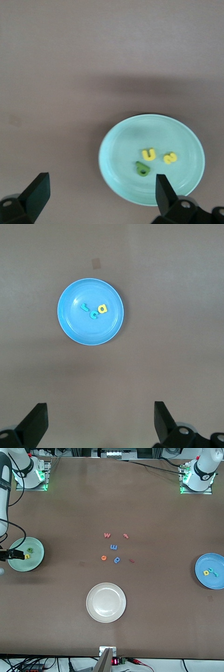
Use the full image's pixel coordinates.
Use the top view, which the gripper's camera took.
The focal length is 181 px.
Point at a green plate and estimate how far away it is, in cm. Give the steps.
Position in the image: (129, 140)
Edge pixels: (102, 175), (200, 142)
Apparent size = sqrt((200 - 102)**2 + (175 - 142)**2) = 103 px
Actual size ~ 20.0 cm
Distance from the camera = focal length * actual size / apparent size = 181 * 20.0 / 103 = 35.1 cm
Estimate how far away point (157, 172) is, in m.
0.370
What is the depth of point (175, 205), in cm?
10.4
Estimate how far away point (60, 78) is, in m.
0.356
